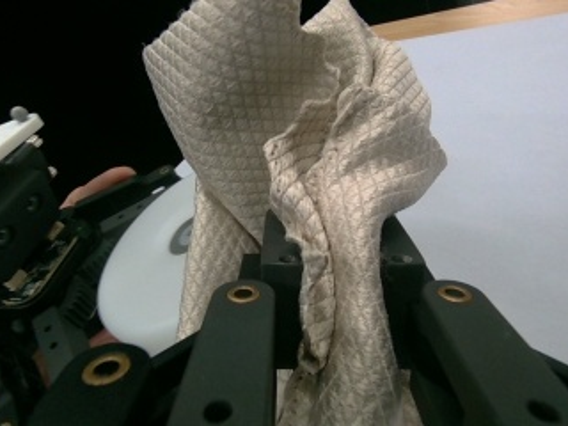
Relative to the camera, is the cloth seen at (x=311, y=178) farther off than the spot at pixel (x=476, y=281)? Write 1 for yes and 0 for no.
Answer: 0
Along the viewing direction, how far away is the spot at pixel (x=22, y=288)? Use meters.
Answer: About 0.187 m.
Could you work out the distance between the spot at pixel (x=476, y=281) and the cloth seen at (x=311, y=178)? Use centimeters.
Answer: About 15.2 cm.
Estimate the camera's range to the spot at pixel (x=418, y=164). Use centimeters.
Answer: About 9.2 cm.
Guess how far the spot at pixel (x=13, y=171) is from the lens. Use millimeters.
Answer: About 185 mm.
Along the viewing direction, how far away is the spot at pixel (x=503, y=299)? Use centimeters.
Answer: About 18.7 cm.
